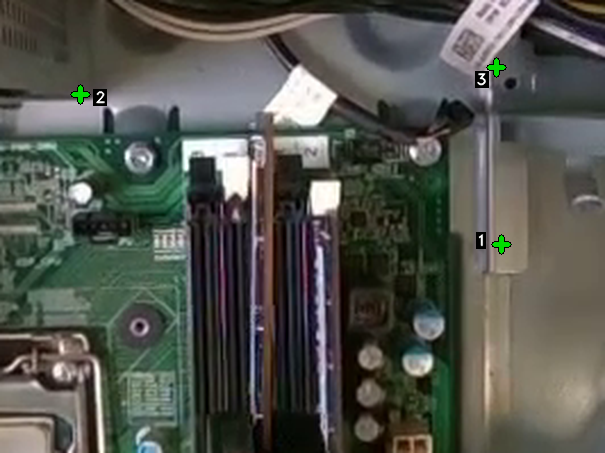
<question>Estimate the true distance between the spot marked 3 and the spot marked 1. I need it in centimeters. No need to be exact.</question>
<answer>5 cm</answer>
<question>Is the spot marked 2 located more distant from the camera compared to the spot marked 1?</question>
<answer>no</answer>
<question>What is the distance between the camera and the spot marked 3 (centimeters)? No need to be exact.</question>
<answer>24 cm</answer>
